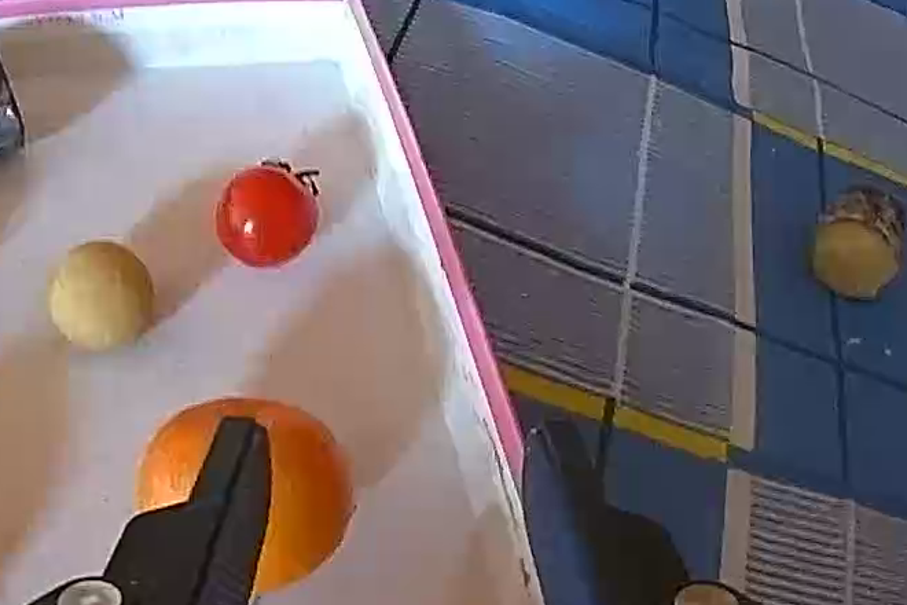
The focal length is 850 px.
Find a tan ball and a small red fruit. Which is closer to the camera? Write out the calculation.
Tan ball: pixel (96, 293), depth: about 18.4 cm
Small red fruit: pixel (264, 212), depth: about 20.8 cm
Compare the depths: 18.4 < 20.8
Closer: tan ball
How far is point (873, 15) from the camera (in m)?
0.396
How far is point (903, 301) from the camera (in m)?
0.264
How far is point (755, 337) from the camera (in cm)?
24.0
